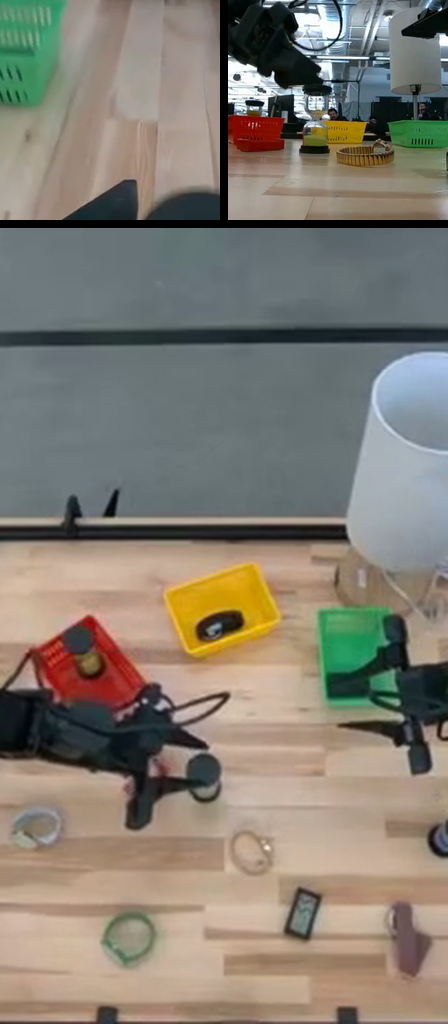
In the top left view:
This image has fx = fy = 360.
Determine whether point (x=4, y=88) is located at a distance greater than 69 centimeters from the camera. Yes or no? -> No.
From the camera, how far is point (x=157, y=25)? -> I'd say 0.44 meters.
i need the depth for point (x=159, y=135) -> Close to 0.29 meters.
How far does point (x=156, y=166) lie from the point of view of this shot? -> Around 0.27 meters.
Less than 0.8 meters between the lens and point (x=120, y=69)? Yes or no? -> Yes.
